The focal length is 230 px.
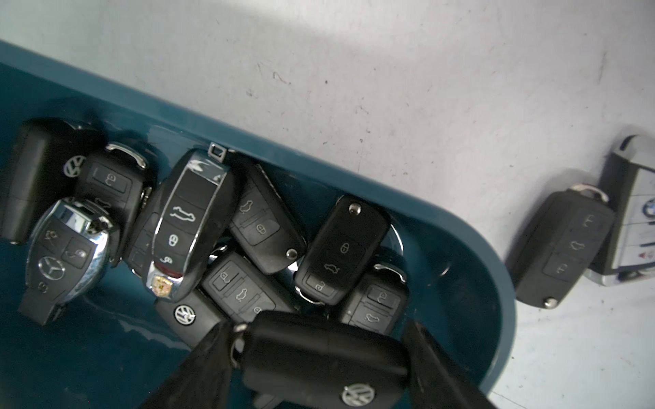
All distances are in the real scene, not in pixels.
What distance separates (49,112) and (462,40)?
208mm

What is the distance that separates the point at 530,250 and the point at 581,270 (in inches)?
1.11

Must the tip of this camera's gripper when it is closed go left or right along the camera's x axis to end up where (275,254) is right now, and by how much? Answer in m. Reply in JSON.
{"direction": "left", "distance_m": 0.025}

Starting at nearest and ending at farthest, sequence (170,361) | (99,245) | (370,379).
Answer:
1. (370,379)
2. (99,245)
3. (170,361)

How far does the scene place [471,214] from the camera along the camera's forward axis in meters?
0.137

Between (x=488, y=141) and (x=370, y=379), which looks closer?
(x=370, y=379)

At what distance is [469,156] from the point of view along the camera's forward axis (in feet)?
0.423

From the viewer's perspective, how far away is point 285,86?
4.88 inches

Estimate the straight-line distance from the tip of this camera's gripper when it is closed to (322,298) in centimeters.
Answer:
3.2

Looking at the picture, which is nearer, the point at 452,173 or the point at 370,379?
the point at 370,379

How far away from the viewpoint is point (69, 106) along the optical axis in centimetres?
11.4

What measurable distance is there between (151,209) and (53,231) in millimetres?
45

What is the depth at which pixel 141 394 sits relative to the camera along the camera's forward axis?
0.129 m

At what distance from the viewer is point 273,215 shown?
0.391 feet

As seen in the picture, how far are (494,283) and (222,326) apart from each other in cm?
9.8

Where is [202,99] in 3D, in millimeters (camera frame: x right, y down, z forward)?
(-65, -54, 127)

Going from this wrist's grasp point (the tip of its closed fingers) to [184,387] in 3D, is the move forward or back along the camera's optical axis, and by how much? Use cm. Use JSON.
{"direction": "back", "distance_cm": 3.3}

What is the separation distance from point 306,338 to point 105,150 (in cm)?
13.5

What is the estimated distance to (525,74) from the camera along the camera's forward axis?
119 millimetres

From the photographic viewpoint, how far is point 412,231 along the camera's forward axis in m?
0.130

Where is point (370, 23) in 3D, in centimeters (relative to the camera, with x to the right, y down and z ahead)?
(2.5, -8.5, 11.6)

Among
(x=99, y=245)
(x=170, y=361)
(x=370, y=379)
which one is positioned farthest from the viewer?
(x=170, y=361)

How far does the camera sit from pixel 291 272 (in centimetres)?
14.1

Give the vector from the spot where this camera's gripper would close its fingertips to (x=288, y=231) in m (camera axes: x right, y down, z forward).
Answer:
(-0.018, -0.037, 0.026)

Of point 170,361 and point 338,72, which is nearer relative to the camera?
point 338,72

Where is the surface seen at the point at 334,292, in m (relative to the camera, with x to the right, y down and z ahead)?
(0.008, 0.045, 0.126)

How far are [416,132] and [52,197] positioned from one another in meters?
0.190
